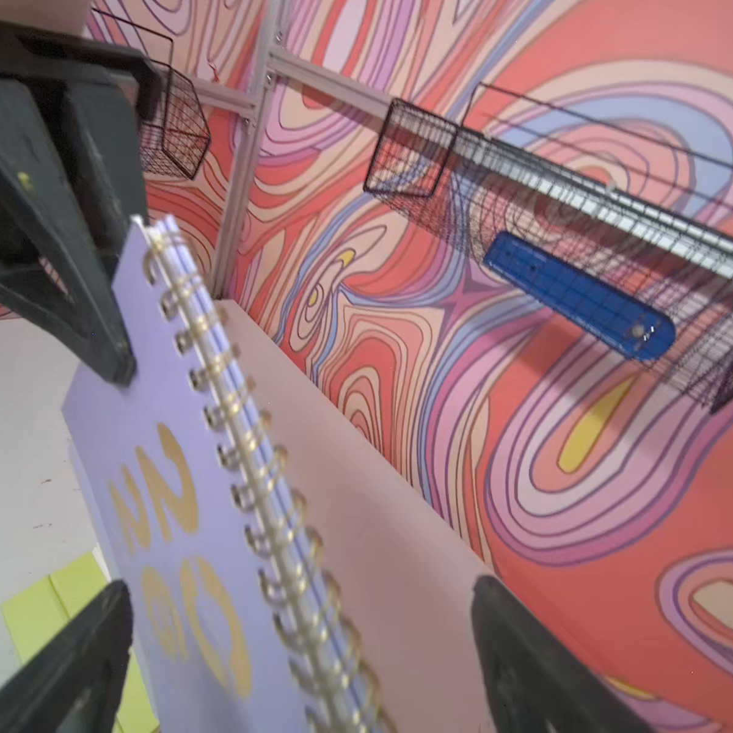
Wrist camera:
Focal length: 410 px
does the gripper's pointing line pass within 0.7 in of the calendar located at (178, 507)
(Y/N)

N

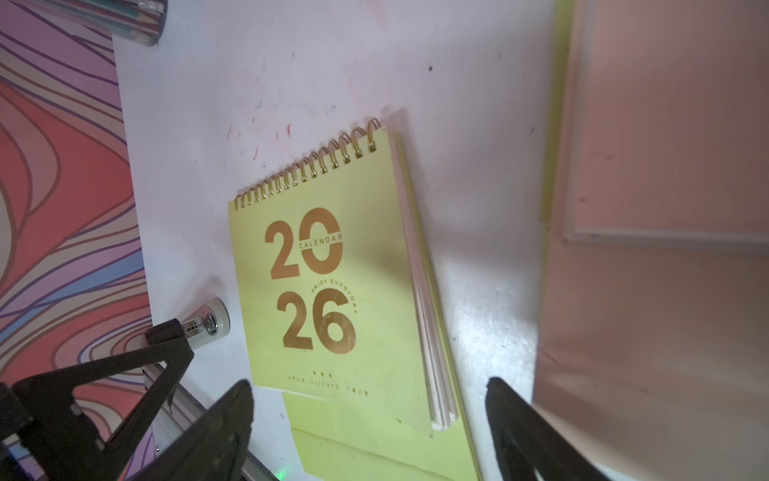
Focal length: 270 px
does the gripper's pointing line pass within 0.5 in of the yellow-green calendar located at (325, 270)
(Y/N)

N

